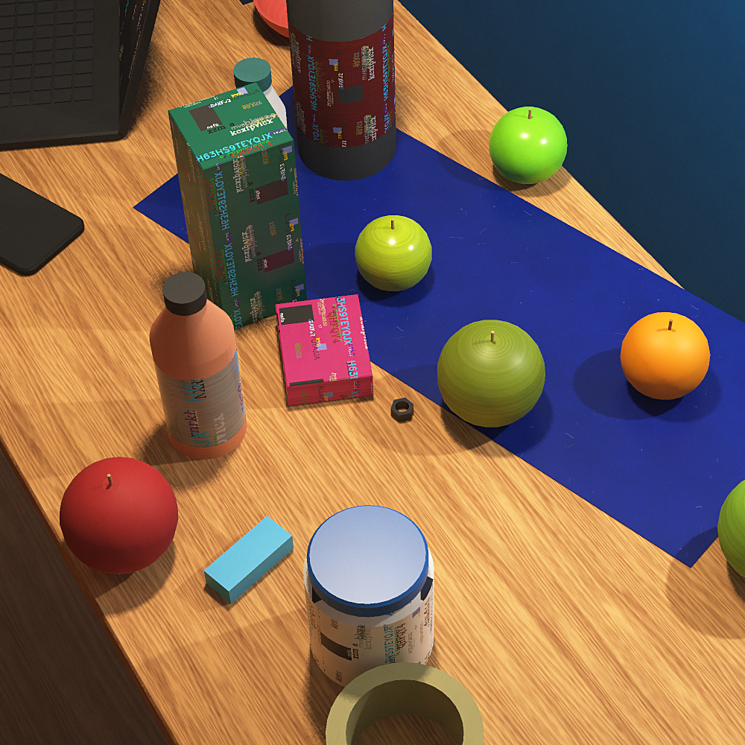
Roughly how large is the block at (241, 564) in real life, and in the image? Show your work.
True span ≈ 6.7 cm
Endpoints: (214, 589), (283, 528)
Span in the image = √((283 − 214)² + (589 − 528)²) = 92 px
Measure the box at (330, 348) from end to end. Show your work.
True span ≈ 6.7 cm
Endpoints: (281, 355), (366, 344)
Span in the image = √((366 − 281)² + (355 − 344)²) = 86 px
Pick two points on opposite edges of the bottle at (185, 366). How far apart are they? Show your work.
True span ≈ 6.0 cm
Endpoints: (156, 371), (238, 359)
Span in the image = √((238 − 156)² + (371 − 359)²) = 83 px
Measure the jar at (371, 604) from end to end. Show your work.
True span ≈ 10.6 cm
Endpoints: (361, 506), (378, 665)
Span in the image = √((378 − 361)² + (665 − 506)²) = 160 px
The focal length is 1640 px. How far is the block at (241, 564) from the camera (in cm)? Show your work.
Distance from the camera = focal length × true span ÷ span in the image = 1640 × 6.7 ÷ 92 = 119.4 cm
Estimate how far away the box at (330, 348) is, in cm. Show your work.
Distance from the camera = focal length × true span ÷ span in the image = 1640 × 6.7 ÷ 86 = 127.8 cm
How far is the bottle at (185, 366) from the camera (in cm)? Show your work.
Distance from the camera = focal length × true span ÷ span in the image = 1640 × 6.0 ÷ 83 = 118.6 cm
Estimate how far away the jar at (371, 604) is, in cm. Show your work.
Distance from the camera = focal length × true span ÷ span in the image = 1640 × 10.6 ÷ 160 = 108.7 cm
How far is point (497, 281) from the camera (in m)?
1.37
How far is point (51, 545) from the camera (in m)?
2.19
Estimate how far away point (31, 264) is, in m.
1.38
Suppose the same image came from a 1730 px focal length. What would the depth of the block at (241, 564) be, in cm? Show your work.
Distance from the camera = focal length × true span ÷ span in the image = 1730 × 6.7 ÷ 92 = 126.0 cm
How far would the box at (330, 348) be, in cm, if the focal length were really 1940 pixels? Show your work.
Distance from the camera = focal length × true span ÷ span in the image = 1940 × 6.7 ÷ 86 = 151.1 cm
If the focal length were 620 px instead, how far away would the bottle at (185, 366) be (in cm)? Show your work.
Distance from the camera = focal length × true span ÷ span in the image = 620 × 6.0 ÷ 83 = 44.8 cm
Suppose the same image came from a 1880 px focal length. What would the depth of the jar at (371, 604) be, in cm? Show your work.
Distance from the camera = focal length × true span ÷ span in the image = 1880 × 10.6 ÷ 160 = 124.5 cm
